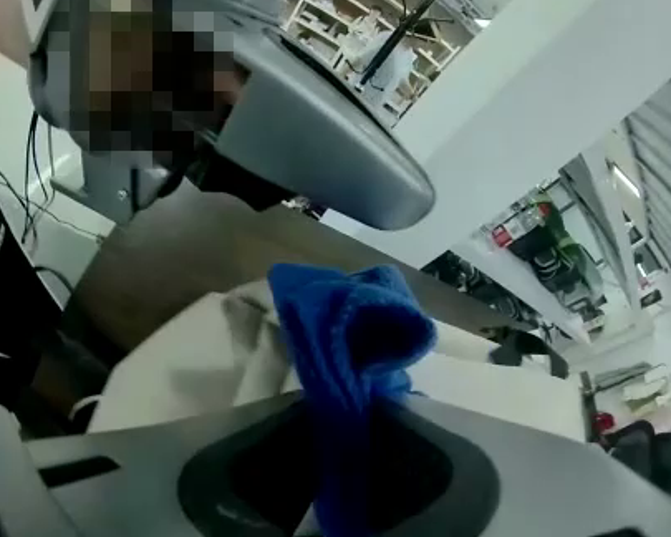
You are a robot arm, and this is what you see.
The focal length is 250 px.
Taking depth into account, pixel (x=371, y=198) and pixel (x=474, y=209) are 47.3 centimeters apart.
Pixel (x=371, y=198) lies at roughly 8.3 centimeters from the camera.
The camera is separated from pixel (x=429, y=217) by 48.9 centimeters.
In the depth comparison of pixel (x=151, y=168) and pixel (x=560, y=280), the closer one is pixel (x=151, y=168).
